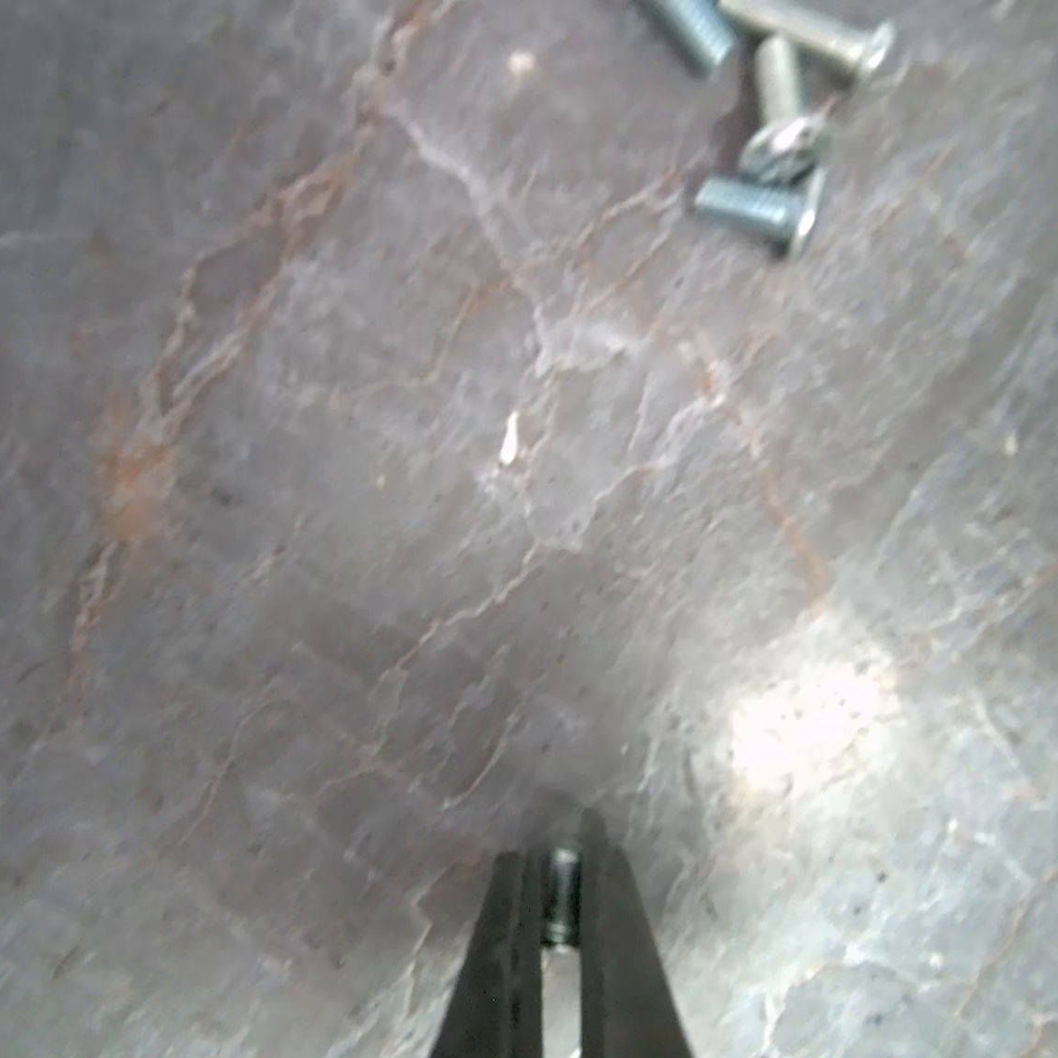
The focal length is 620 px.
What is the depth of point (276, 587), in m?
0.092
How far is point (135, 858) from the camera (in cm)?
9.6
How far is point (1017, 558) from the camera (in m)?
0.093
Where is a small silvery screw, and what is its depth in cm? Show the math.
Position in the image: (790, 145)
Edges: (778, 185), (798, 61)
Size in pixels = √((798 - 778)² + (185 - 61)²) = 126 px
Actual size ≈ 1.6 cm
Distance from the camera = focal length · actual size / size in pixels = 620 · 1.6 / 126 = 7.9 cm
